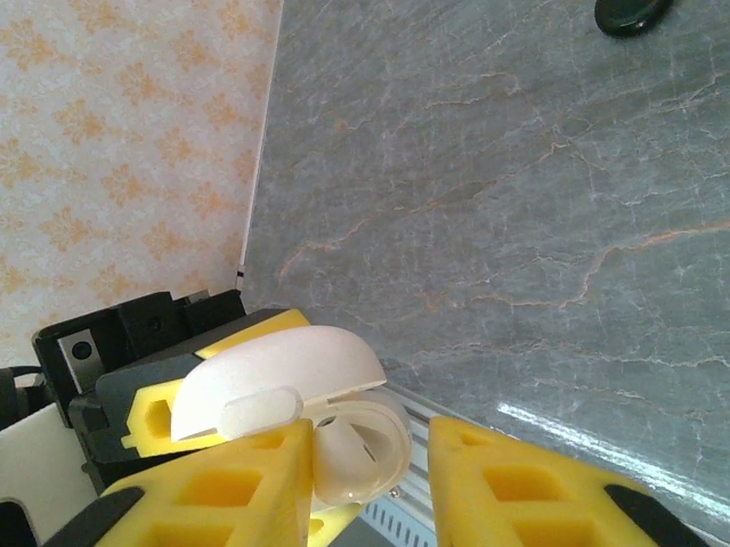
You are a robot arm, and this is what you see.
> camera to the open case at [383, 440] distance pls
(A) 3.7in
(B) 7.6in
A
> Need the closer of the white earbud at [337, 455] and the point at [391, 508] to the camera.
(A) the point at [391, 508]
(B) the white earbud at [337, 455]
B
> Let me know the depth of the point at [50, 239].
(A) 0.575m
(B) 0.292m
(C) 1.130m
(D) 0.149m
A
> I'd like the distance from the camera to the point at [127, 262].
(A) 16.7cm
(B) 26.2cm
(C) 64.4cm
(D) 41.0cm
C
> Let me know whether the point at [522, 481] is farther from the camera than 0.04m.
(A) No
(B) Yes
B
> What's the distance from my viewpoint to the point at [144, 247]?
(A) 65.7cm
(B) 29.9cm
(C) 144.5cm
A
